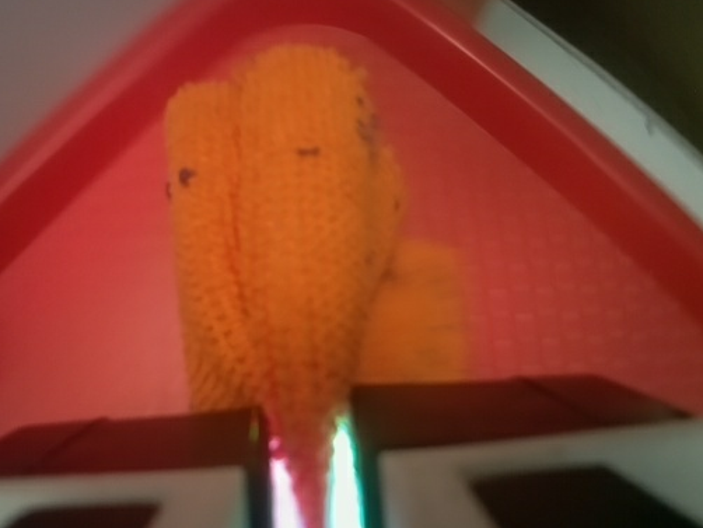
Of the spot at pixel (105,52) and the spot at pixel (679,307), the more distant from the viewpoint is the spot at pixel (679,307).
Of the spot at pixel (132,383) and the spot at pixel (630,296), the more distant from the viewpoint is the spot at pixel (630,296).
Of the spot at pixel (502,240) and the spot at pixel (144,406), the more distant from the viewpoint is the spot at pixel (502,240).
Measured from the camera, the spot at pixel (475,315) is 0.163 metres away.
distance from the spot at pixel (679,307) to the spot at pixel (132,383) is roughly 0.199 metres
